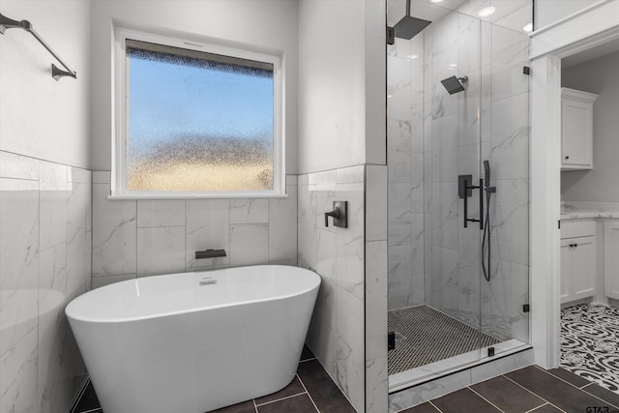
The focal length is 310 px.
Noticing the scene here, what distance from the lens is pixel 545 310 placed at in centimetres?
199

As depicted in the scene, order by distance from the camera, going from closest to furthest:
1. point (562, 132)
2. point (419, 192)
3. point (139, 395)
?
point (139, 395), point (419, 192), point (562, 132)

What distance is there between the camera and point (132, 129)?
223 cm

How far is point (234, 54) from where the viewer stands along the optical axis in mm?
2467

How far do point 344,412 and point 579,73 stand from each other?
14.3ft

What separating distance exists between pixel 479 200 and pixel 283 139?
5.14 ft

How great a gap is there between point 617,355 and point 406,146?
2.05 m

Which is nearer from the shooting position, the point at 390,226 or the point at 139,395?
the point at 139,395

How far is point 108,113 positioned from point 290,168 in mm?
1315

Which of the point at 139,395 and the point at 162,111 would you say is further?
the point at 162,111

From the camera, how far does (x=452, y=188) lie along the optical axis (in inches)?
92.9

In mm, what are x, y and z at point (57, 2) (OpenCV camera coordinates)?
(-1242, -1006, 1506)

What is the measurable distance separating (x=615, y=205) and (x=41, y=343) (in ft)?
15.8

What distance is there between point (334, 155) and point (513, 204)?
4.33 ft

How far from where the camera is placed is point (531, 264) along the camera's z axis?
2066 millimetres

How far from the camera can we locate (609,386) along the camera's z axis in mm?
1757

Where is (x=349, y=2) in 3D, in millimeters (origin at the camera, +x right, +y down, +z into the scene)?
(225, -1142, 1709)

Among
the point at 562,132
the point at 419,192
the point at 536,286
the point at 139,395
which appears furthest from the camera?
the point at 562,132

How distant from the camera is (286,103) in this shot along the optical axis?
250 cm

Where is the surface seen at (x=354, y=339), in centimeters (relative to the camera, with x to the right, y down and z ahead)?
(24, 72, 166)

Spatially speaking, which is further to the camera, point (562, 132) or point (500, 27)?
point (562, 132)

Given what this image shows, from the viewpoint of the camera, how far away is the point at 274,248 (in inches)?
96.9

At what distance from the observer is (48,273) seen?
1.41 meters
